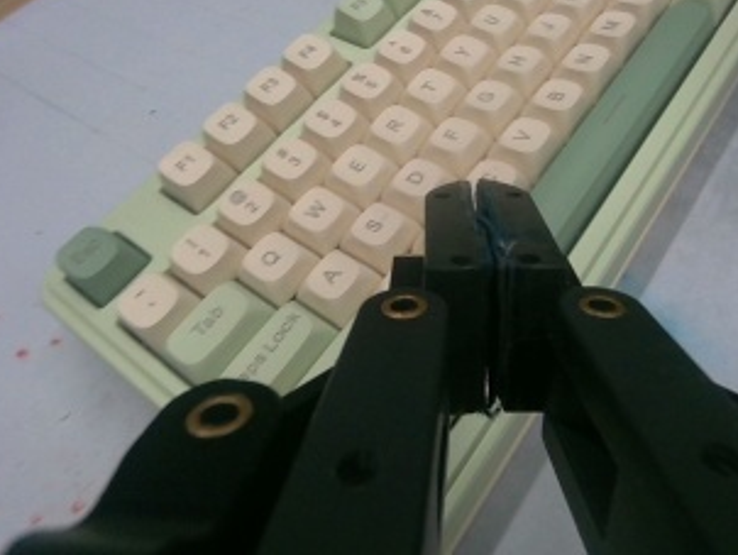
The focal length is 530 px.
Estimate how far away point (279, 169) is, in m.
0.158
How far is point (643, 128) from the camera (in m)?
0.159
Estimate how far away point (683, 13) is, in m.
0.175
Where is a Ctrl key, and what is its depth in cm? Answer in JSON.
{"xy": [101, 260], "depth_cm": 14.8}
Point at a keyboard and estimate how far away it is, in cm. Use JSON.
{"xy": [541, 79], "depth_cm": 17.2}
